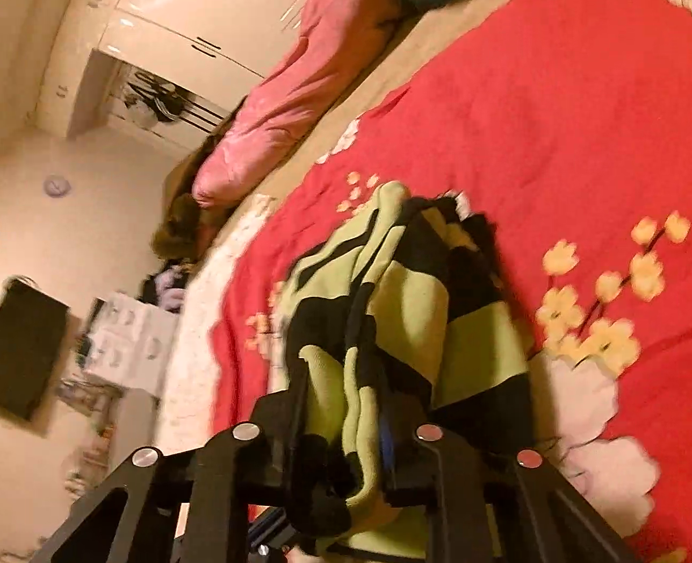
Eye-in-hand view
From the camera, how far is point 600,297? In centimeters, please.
13.5 centimeters

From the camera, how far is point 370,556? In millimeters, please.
155 millimeters

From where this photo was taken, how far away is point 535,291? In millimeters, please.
171 millimeters

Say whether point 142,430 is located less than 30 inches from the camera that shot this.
no

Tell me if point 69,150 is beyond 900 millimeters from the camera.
yes

